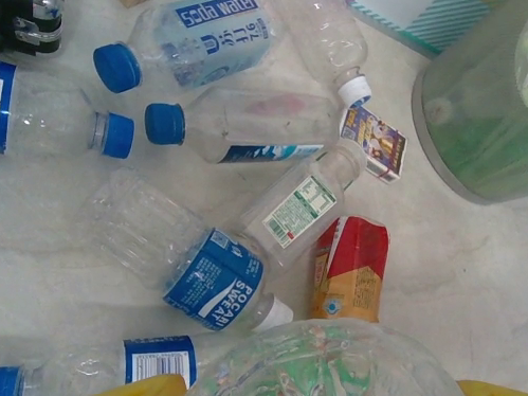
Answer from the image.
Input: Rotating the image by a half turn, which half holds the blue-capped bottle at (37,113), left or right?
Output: right
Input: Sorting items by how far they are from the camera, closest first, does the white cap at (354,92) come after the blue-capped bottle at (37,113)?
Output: yes
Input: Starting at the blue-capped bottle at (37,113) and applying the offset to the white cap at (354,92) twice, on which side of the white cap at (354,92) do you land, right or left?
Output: right
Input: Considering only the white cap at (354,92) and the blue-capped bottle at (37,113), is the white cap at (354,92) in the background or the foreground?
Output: the background
